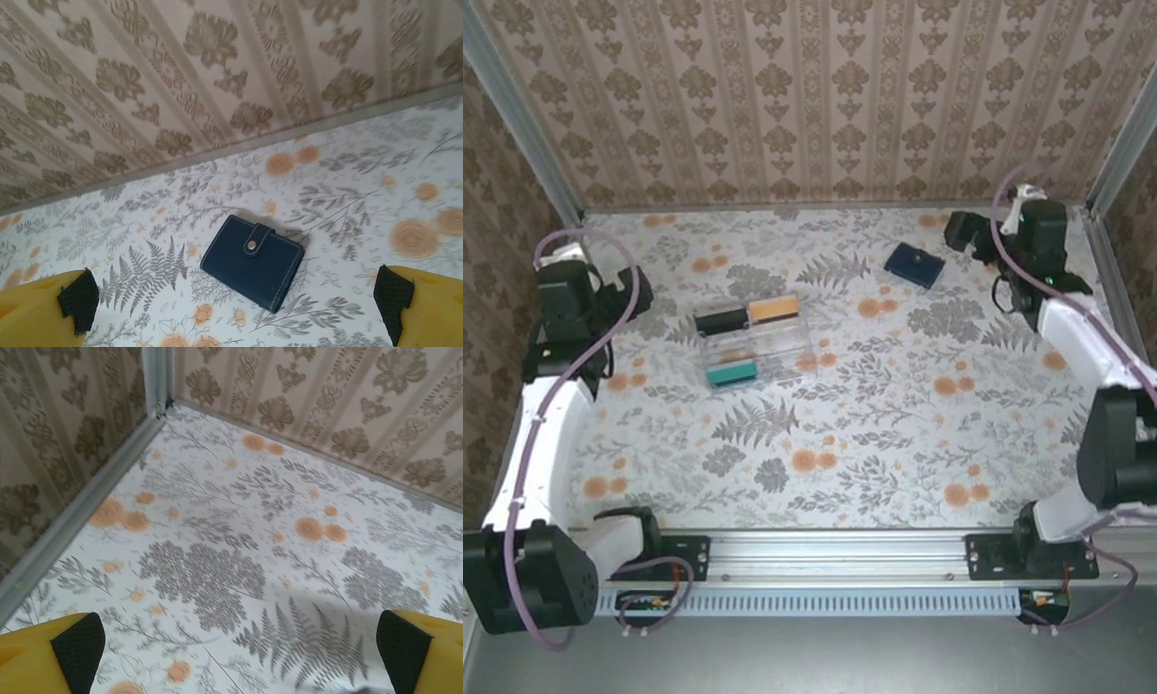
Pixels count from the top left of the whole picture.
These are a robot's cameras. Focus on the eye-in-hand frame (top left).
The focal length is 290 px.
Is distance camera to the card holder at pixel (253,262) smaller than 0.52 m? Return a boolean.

true

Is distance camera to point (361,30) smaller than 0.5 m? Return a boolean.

true

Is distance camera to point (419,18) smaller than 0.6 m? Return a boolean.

true

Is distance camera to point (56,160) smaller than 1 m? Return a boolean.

true

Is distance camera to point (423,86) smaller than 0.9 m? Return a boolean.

true

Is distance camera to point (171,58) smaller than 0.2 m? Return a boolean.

false

